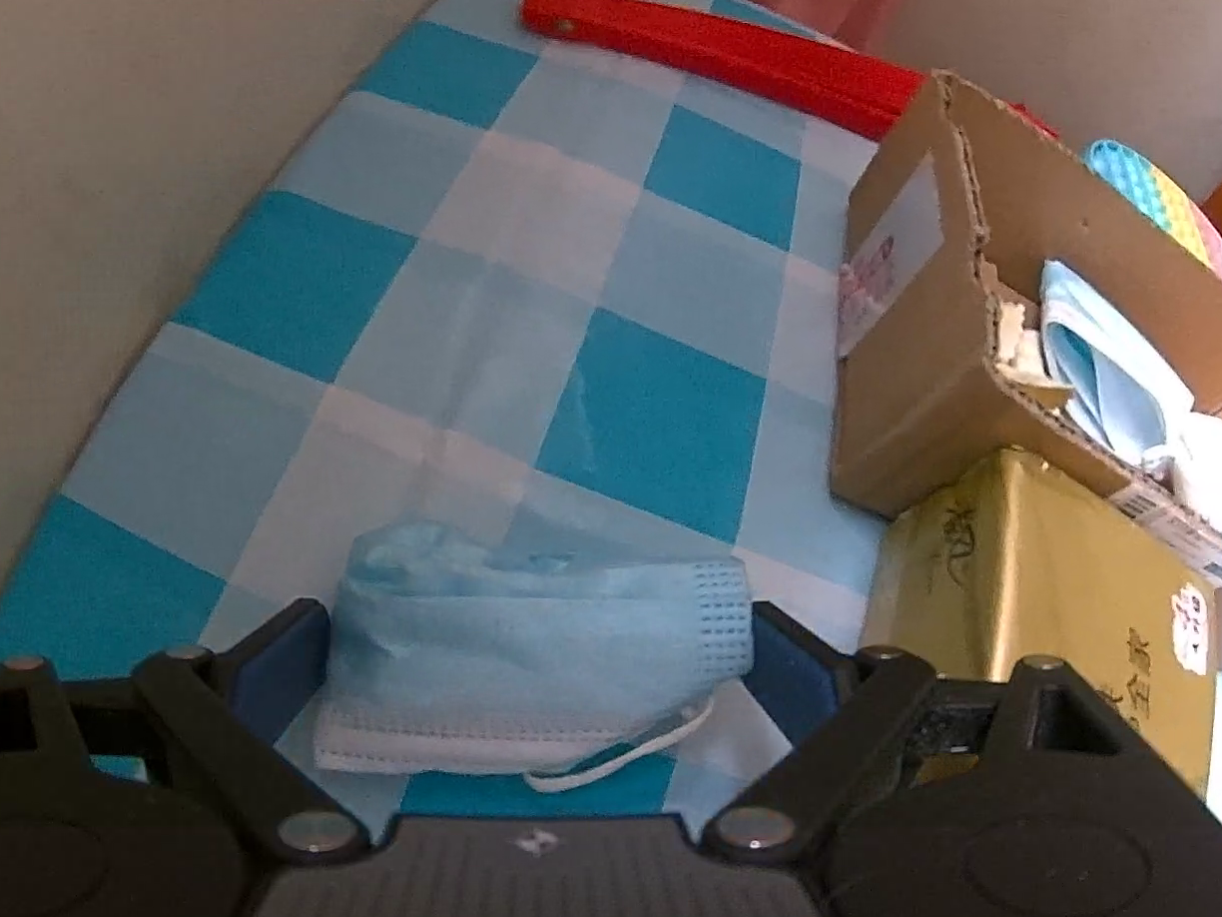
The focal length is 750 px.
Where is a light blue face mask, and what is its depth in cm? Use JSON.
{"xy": [469, 659], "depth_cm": 12.3}
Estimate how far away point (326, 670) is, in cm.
12.8
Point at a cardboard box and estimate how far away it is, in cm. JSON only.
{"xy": [962, 204], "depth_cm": 16.2}
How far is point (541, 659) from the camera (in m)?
0.12
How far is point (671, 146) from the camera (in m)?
0.26
